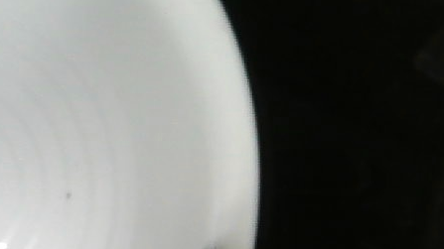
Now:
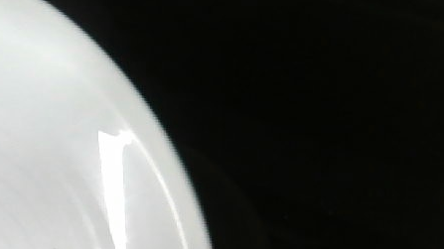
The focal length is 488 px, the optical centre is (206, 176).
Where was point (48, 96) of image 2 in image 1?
out of view
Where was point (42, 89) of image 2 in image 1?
out of view
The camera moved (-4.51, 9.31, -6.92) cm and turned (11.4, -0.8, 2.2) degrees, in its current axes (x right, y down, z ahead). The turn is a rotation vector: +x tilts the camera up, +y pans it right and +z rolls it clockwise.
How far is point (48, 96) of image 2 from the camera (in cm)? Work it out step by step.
In image 1: out of view, so can't triangulate
Depth by eye ≈ 13.4 cm
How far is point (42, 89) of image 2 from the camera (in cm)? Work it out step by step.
In image 1: out of view, so can't triangulate
Depth by eye ≈ 13.4 cm
